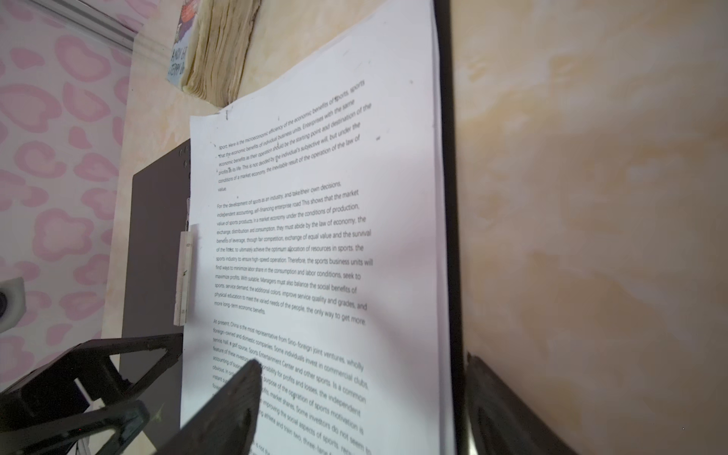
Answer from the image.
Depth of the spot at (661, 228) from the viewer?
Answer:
2.8 inches
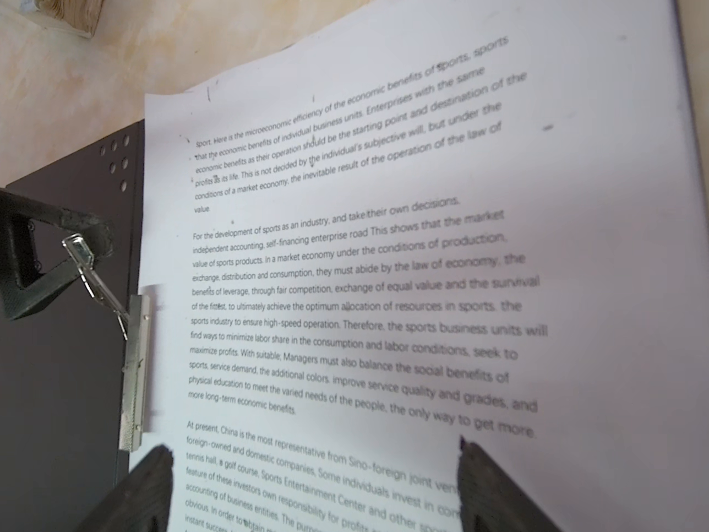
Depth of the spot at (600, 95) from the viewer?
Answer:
4.5 inches
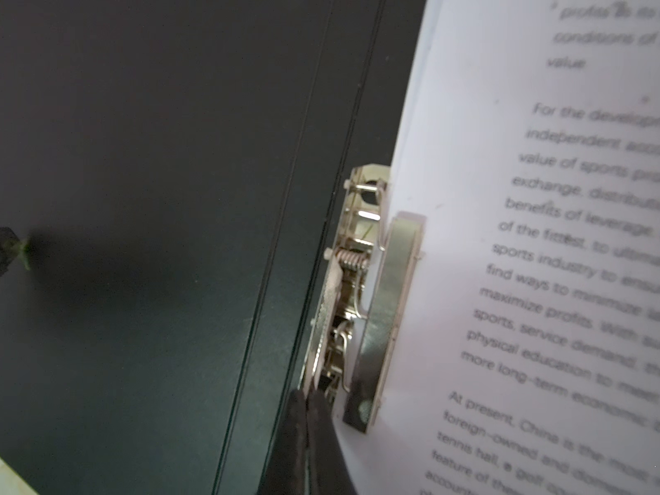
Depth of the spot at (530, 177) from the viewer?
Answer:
3.3 inches
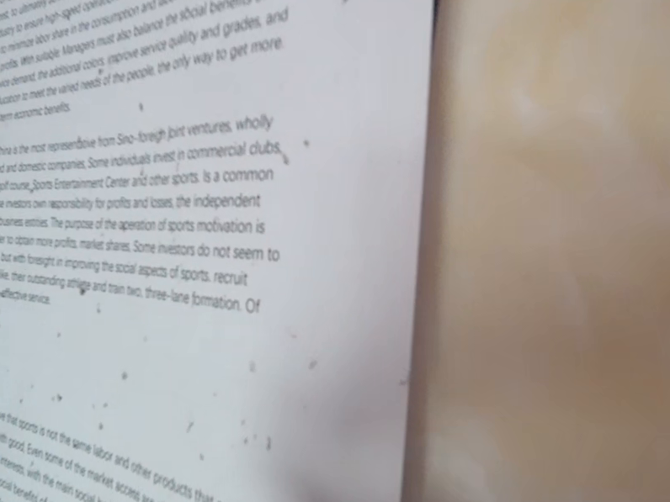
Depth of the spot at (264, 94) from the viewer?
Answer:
5.1 inches
